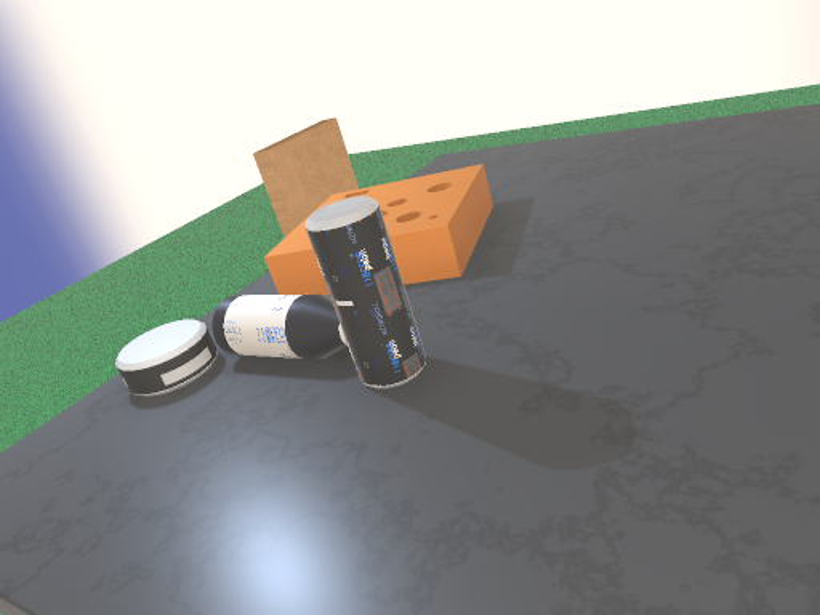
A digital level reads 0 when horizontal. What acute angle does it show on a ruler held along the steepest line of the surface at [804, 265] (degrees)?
about 0°
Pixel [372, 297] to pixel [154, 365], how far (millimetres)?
about 234 millimetres
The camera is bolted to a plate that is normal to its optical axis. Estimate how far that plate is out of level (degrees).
about 66°
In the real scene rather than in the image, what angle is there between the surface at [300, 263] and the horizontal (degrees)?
about 90°
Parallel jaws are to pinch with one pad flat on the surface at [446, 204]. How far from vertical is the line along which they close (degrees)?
about 0°
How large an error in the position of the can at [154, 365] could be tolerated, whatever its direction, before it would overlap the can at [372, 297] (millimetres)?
about 168 millimetres
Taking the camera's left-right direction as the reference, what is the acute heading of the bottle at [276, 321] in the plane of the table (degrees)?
about 30°
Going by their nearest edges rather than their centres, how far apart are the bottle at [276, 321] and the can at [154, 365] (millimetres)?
about 15 millimetres
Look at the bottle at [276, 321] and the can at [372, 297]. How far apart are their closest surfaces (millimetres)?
about 6 millimetres
